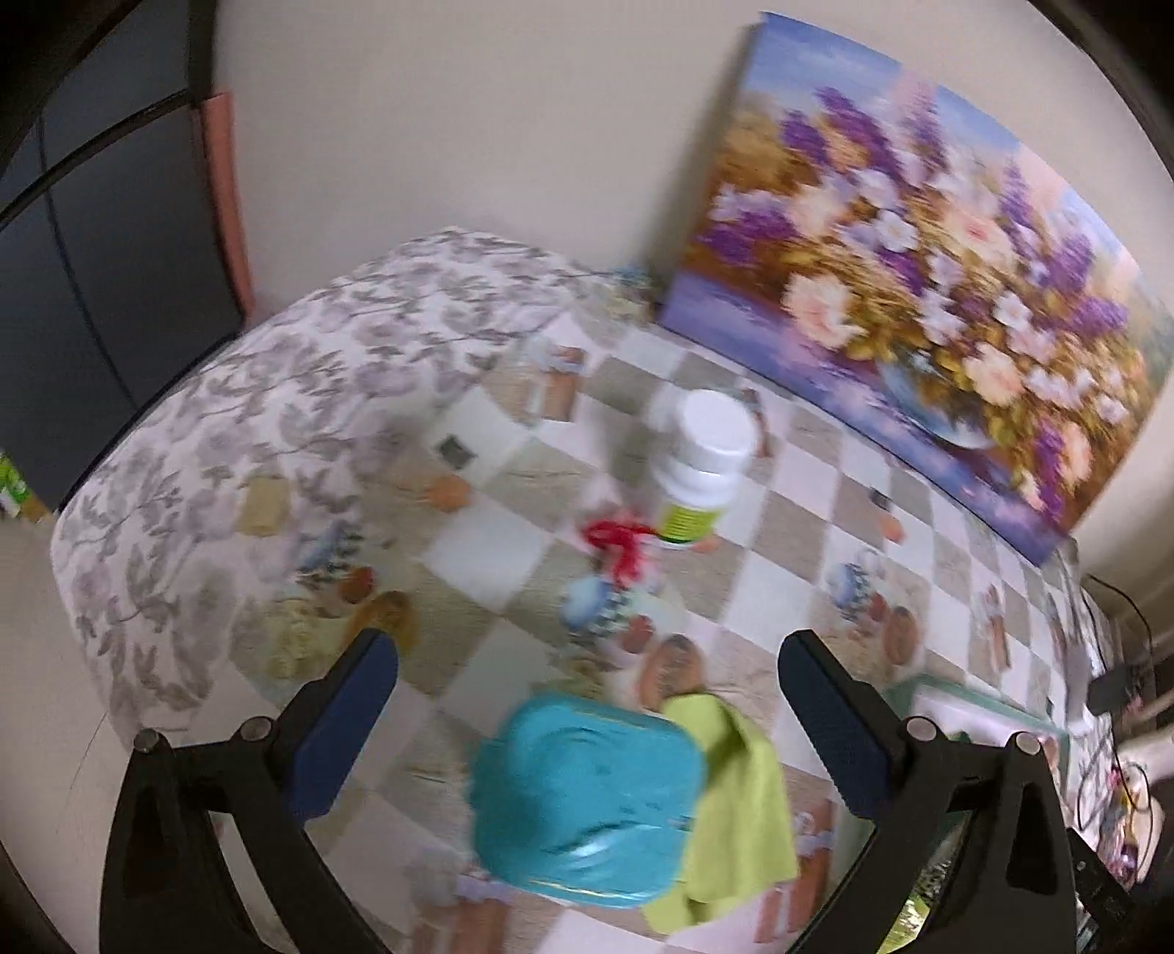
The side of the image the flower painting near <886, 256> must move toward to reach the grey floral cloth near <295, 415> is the left.
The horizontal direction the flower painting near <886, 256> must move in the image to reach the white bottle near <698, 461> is left.
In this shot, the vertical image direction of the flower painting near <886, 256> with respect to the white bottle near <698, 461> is up.
